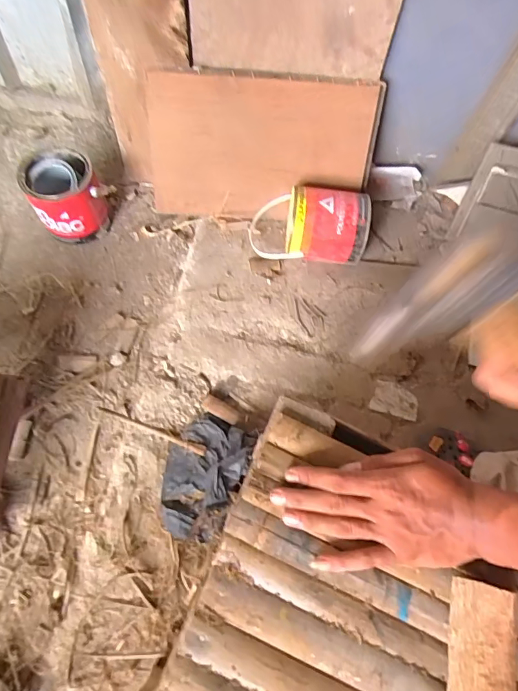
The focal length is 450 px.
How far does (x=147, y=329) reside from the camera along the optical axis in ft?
3.181

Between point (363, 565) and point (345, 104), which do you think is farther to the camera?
point (345, 104)

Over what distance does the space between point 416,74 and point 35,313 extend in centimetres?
94.8

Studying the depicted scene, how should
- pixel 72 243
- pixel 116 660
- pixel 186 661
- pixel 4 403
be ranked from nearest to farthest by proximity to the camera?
pixel 186 661, pixel 116 660, pixel 4 403, pixel 72 243

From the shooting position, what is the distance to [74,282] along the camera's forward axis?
0.992 m

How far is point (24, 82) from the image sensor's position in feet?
3.939

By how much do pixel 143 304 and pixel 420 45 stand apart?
0.769 meters

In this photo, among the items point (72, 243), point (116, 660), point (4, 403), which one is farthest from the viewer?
point (72, 243)

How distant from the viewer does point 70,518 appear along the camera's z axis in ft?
2.665

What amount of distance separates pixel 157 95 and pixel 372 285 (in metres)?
0.591

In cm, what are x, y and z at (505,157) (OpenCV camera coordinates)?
(51.1, -39.0, 93.4)

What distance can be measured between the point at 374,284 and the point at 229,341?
0.357 m

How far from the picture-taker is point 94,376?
36.15 inches

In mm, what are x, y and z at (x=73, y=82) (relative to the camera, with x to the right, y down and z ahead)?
(-476, -677, 1159)

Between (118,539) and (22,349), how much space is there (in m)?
0.435

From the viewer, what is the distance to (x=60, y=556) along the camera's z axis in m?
0.788

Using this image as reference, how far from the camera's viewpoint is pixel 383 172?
106.2cm

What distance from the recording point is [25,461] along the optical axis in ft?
2.786

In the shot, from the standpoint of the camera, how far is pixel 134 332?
0.966 metres

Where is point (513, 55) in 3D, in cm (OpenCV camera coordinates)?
(46.5, -52.8, 82.3)

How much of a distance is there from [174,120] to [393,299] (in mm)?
602

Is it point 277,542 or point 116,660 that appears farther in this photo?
point 116,660

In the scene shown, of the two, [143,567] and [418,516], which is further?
[143,567]
